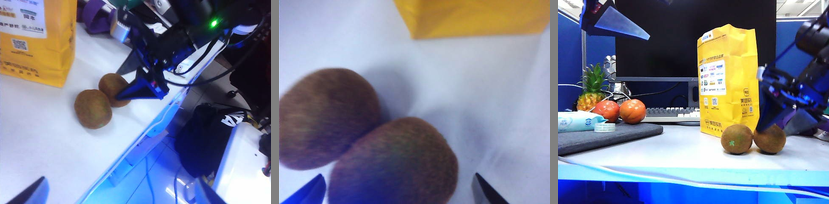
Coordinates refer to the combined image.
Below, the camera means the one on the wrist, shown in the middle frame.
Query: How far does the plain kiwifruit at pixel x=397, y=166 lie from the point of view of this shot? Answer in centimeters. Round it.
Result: Approx. 9 centimeters.
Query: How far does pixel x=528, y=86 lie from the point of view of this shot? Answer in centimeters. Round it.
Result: Approx. 13 centimeters.
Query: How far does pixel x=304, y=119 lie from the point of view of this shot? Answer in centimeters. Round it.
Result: Approx. 11 centimeters.
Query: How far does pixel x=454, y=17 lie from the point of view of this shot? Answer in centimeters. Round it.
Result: Approx. 12 centimeters.
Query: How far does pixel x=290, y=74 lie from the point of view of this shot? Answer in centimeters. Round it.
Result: Approx. 18 centimeters.
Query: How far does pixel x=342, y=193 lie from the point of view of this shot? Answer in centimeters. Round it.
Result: Approx. 9 centimeters.
